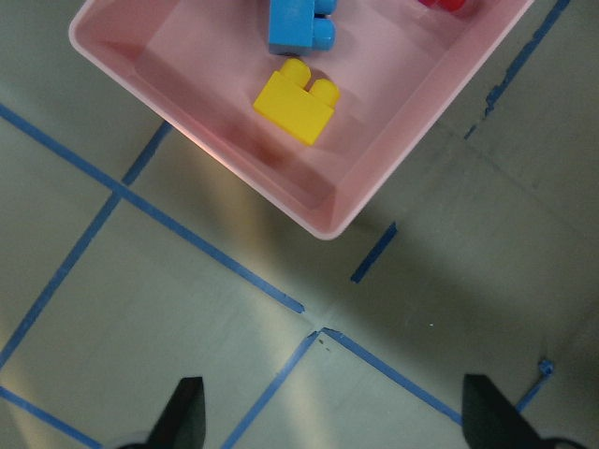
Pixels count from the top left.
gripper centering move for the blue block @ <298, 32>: Left by 1.6 cm, up by 20.0 cm
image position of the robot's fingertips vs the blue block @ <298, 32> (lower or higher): Lower
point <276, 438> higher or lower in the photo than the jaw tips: Lower
